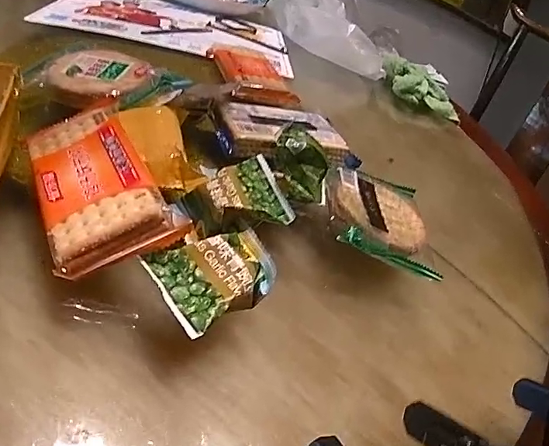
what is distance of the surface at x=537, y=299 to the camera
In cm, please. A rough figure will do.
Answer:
43
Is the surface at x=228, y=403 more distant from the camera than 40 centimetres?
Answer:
no
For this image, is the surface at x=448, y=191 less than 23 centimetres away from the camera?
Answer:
no
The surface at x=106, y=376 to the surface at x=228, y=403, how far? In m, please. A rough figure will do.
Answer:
0.06
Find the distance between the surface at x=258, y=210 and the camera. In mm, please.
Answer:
245
